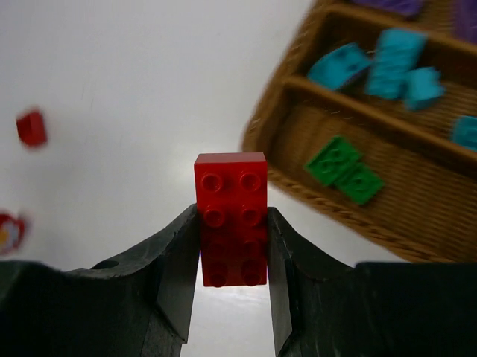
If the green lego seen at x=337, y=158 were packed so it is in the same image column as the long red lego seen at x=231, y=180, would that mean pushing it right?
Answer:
No
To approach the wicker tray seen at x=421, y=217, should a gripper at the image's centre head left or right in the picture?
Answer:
Right
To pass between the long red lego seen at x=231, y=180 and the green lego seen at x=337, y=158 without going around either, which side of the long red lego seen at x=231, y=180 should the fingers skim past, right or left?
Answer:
Right
